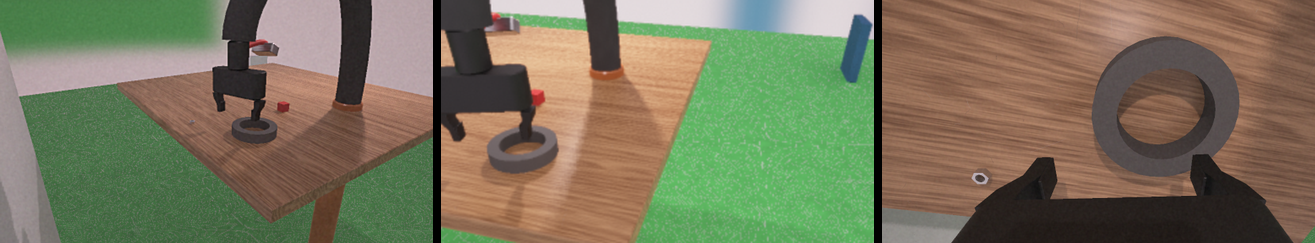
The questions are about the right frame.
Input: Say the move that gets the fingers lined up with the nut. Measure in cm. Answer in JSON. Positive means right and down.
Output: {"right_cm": -13.3, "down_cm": 3.9}
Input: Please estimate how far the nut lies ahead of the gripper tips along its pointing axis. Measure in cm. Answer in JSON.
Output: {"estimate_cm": 4.1}
